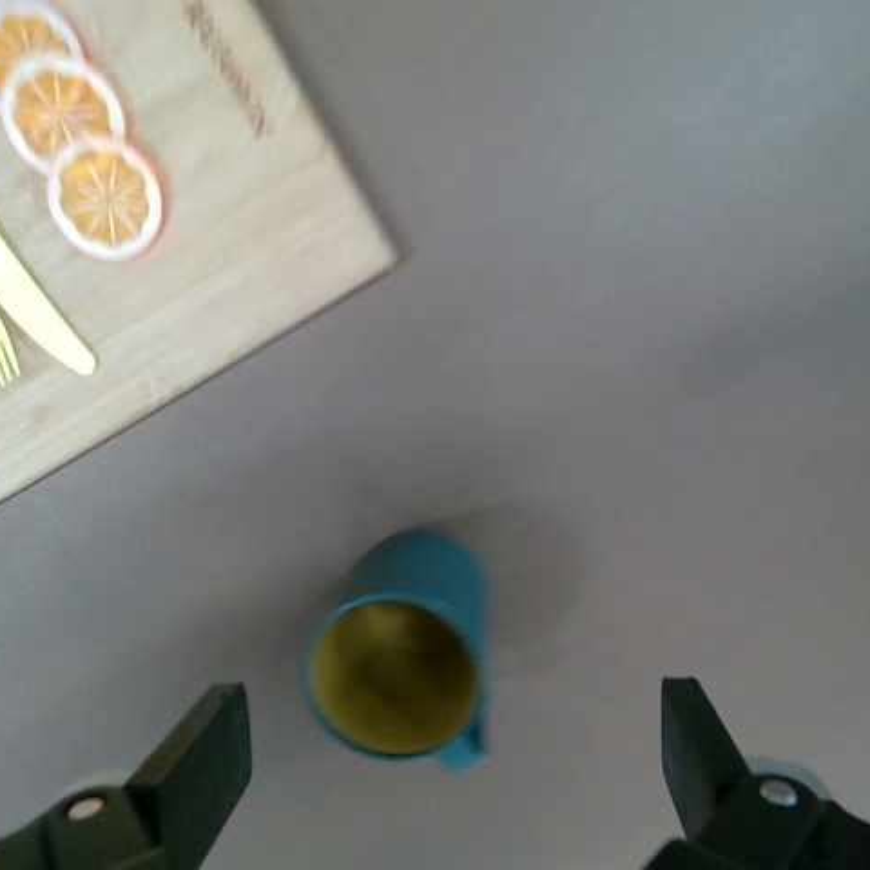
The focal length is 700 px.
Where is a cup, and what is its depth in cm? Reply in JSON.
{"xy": [396, 662], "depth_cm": 38.5}
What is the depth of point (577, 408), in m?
0.379
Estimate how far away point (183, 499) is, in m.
0.392
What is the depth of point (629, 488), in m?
0.386
